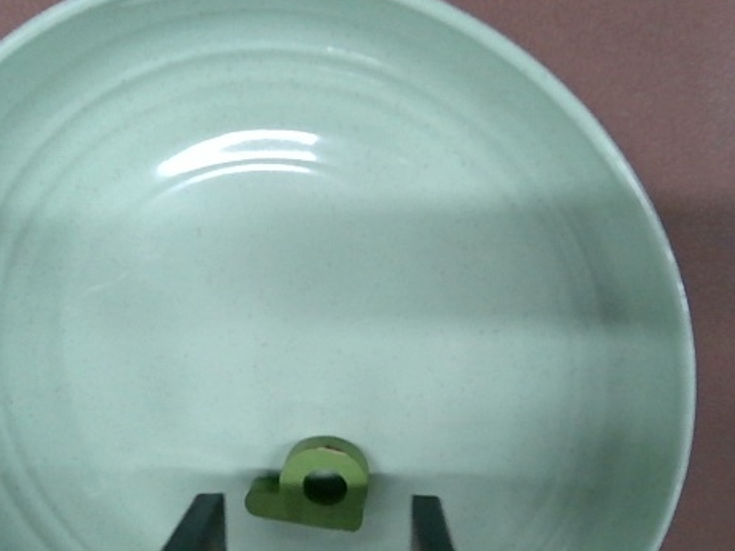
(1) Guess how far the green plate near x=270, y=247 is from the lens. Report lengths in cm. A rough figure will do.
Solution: approx. 16 centimetres
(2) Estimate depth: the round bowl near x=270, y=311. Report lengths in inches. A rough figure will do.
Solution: approx. 6 inches
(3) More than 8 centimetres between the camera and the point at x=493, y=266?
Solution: yes
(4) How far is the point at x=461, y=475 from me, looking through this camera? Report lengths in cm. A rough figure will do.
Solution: approx. 16 centimetres
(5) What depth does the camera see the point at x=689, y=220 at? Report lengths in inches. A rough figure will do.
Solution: approx. 6 inches
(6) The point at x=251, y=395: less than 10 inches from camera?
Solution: yes
